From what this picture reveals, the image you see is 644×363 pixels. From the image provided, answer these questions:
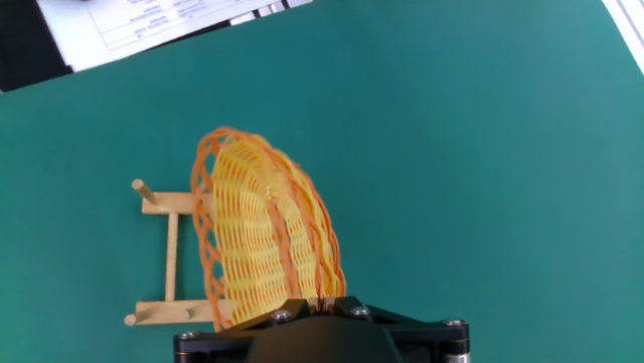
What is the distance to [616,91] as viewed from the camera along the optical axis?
17.02 inches

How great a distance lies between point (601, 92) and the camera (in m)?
0.431
